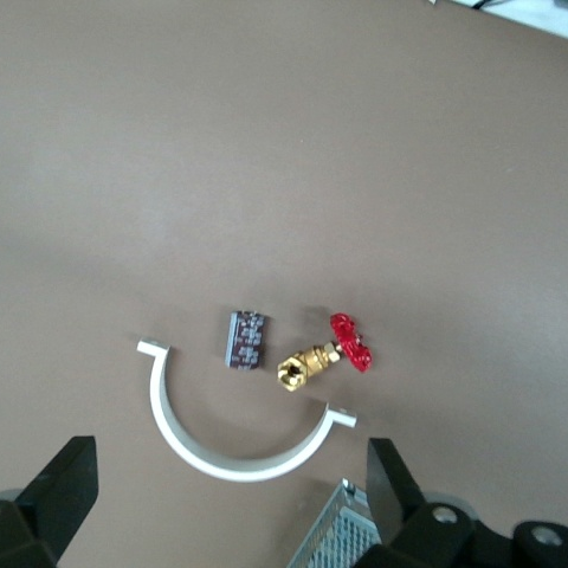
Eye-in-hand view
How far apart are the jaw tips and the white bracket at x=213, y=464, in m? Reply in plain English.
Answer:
The white bracket at x=213, y=464 is 0.262 meters away.
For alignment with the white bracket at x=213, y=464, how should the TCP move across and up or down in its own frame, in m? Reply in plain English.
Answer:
Move the gripper 0.032 meters to the left and 0.115 meters down.
